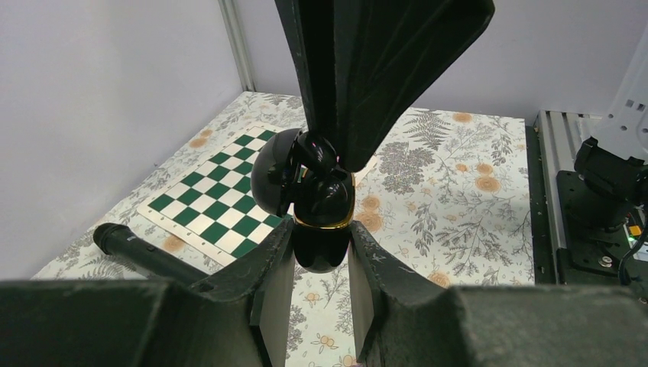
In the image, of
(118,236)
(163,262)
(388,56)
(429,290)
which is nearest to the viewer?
(429,290)

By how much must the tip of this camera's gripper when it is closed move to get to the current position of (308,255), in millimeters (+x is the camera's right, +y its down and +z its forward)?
(-4, 7, -25)

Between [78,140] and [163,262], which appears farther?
[78,140]

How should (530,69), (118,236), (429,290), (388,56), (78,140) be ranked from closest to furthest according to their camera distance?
(429,290)
(388,56)
(118,236)
(78,140)
(530,69)

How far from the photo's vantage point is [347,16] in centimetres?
9.6

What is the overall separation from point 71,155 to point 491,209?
68.9cm

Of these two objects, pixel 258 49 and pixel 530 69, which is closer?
pixel 530 69

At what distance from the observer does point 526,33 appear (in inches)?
24.61

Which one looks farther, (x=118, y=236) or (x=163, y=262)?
(x=118, y=236)

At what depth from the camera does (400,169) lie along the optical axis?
2.003 feet

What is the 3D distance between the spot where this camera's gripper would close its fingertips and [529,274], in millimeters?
402

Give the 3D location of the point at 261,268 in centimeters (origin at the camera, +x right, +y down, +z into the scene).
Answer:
(-1.7, 2.2, 8.9)

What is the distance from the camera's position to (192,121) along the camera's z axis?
2.535 ft

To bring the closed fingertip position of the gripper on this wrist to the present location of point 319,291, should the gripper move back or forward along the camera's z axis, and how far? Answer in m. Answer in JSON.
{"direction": "forward", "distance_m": 0.294}

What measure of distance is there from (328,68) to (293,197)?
0.166 ft

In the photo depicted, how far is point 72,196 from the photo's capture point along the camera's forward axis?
55.2 cm

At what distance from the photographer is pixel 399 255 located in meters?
0.473

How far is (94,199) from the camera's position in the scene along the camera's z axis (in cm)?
58.6

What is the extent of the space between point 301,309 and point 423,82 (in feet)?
1.205

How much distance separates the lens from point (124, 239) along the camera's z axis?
0.494 meters

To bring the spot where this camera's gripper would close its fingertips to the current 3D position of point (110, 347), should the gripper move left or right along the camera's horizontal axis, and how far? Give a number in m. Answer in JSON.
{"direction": "left", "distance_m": 0.018}

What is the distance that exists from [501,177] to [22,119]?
755mm

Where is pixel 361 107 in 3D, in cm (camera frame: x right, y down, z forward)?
(1.3, -2.8, 11.5)

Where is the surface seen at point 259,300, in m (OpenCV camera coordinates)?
(-0.013, 0.023, 0.067)

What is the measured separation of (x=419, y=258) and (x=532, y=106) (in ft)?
1.593

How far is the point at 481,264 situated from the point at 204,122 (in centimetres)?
68.4

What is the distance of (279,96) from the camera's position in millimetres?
878
